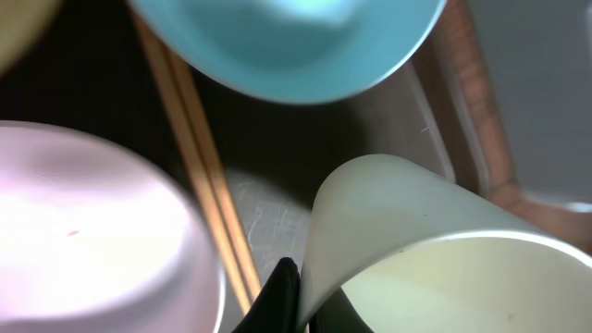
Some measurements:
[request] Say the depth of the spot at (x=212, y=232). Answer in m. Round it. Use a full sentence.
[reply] Relative to the camera, the spot at (x=212, y=232) sits at a depth of 0.15 m.
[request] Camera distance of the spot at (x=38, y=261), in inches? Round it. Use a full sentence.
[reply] Seen from the camera, the spot at (x=38, y=261) lies at a depth of 5 in.
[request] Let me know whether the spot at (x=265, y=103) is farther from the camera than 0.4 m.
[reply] no
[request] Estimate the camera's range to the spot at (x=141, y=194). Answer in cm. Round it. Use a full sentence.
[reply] The camera sees the spot at (x=141, y=194) at a depth of 14 cm.
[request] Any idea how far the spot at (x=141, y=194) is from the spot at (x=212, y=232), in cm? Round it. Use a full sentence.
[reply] A straight line from the spot at (x=141, y=194) to the spot at (x=212, y=232) would be 4 cm long.
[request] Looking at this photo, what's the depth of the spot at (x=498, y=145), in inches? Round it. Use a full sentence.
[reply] From the viewpoint of this photo, the spot at (x=498, y=145) is 7 in away.
